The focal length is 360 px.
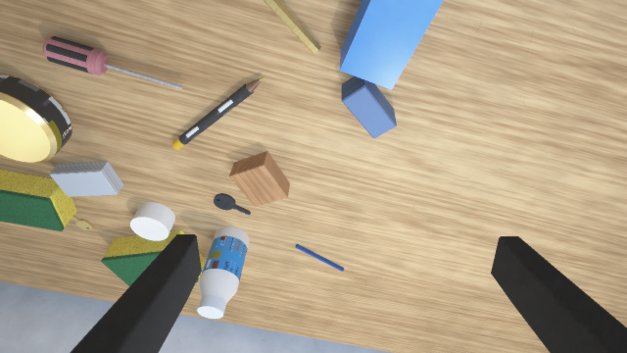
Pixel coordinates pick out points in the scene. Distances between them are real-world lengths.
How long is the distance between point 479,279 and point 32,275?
71.3cm

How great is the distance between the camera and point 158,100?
0.347 metres

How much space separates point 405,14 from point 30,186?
44.5 cm

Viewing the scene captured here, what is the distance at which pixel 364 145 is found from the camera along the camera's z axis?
365 mm

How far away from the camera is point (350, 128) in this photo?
1.157ft

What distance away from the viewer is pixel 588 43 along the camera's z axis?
0.923 feet

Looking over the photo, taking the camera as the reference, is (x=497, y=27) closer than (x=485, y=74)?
Yes

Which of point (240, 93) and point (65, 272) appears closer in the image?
point (240, 93)

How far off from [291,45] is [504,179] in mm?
262

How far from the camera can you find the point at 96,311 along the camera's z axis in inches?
26.39

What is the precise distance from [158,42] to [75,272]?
462 mm

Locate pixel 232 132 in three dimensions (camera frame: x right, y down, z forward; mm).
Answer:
(-82, -44, 367)

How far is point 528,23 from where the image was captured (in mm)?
274

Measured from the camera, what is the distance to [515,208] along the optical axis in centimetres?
41.1

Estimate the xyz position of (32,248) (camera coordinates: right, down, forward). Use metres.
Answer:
(-0.426, 0.109, 0.545)

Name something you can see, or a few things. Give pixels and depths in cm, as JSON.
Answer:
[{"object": "pen", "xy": [217, 114], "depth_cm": 34.0}, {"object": "screwdriver", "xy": [86, 59], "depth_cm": 30.1}, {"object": "block", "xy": [368, 106], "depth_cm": 30.0}, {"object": "bottle", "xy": [221, 271], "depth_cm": 42.6}, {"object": "key", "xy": [228, 203], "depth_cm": 43.7}]

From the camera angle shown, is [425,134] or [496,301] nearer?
[425,134]

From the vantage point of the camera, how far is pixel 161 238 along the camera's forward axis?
461mm
